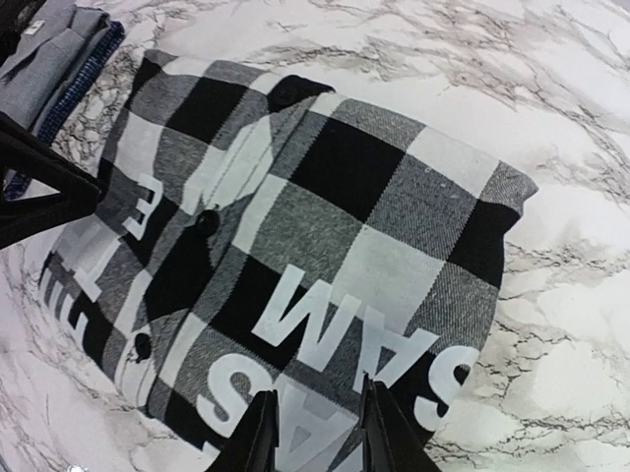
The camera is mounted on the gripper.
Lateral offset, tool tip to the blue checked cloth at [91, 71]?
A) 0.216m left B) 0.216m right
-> A
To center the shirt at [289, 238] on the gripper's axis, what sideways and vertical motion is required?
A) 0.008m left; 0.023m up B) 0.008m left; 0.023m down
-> A
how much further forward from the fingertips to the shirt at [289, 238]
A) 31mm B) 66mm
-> B
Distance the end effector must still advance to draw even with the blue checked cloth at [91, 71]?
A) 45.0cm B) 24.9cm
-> B
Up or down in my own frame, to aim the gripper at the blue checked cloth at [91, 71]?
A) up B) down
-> A
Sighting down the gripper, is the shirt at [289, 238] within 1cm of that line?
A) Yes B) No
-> B
